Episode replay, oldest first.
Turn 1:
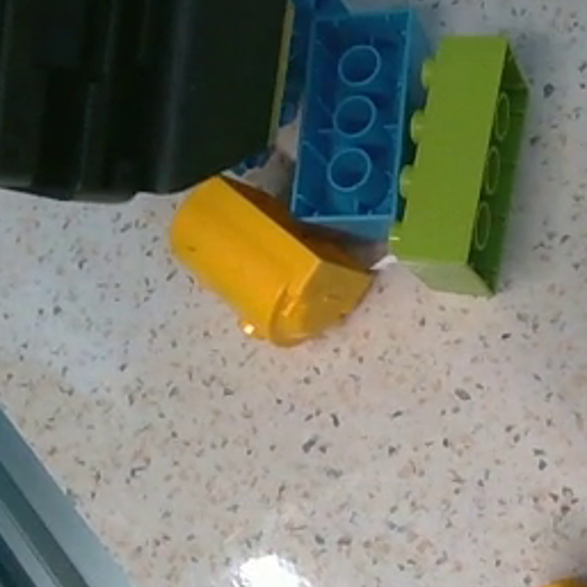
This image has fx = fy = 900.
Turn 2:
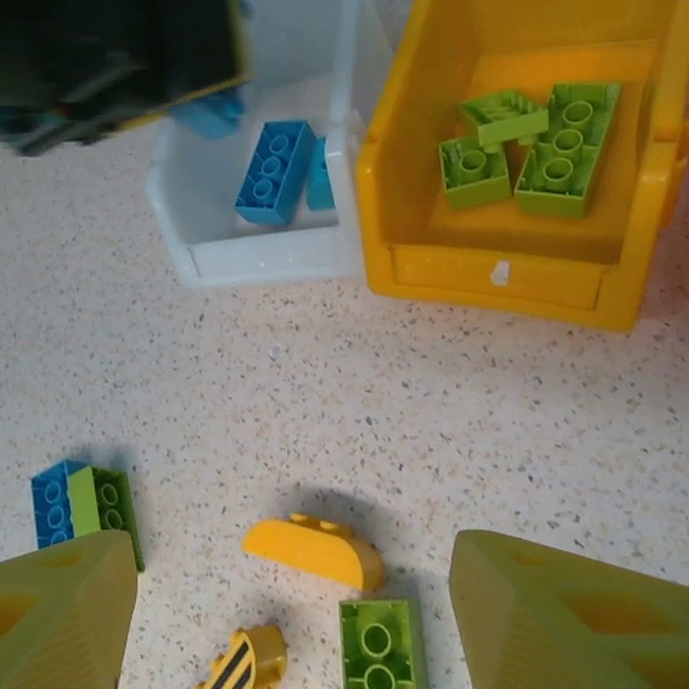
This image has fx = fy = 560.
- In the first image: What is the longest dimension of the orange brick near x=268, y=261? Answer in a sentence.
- The object referred to as the orange brick near x=268, y=261 is roughly 5 cm long.
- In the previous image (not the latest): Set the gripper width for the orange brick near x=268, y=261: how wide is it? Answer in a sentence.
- Side to side, the width of the orange brick near x=268, y=261 is about 3 cm.
